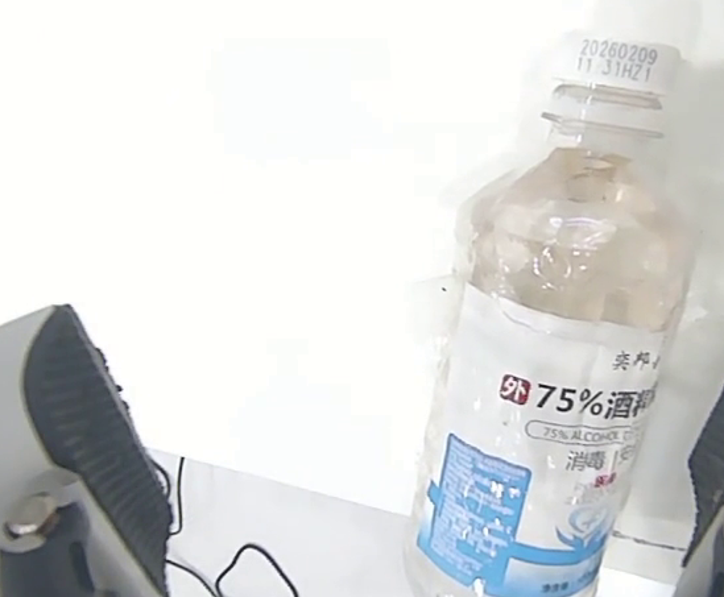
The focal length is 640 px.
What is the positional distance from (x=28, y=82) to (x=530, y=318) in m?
0.226

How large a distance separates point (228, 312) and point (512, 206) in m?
0.145

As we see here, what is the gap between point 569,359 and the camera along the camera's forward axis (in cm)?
15.4

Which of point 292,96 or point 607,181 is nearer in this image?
point 607,181

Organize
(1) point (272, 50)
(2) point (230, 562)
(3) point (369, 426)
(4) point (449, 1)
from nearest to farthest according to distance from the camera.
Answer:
(4) point (449, 1) → (1) point (272, 50) → (3) point (369, 426) → (2) point (230, 562)

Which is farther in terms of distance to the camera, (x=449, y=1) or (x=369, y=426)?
(x=369, y=426)

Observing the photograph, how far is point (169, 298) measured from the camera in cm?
27.5

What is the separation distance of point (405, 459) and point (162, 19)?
0.189 meters

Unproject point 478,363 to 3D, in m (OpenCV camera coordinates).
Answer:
(0.031, 0.017, 0.166)

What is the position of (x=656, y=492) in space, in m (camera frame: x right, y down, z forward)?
(0.108, 0.071, 0.219)

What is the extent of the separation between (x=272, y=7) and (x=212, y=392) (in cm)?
15.9

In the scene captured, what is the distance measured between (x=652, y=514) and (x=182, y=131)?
0.227 m

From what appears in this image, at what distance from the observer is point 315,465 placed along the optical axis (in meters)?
0.276

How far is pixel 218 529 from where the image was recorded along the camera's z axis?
1176 millimetres

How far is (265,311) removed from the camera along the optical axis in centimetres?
25.8

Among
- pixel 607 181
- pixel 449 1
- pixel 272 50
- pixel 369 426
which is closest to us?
pixel 607 181

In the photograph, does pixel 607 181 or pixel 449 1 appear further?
pixel 449 1

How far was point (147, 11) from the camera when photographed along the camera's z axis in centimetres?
23.3

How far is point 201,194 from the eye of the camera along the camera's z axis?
251 mm

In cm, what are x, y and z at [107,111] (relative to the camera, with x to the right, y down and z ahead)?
(-9.9, -7.3, 25.4)

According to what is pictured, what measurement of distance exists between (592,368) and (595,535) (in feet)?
0.183

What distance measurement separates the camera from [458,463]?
0.176 meters

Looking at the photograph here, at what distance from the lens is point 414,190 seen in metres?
0.217
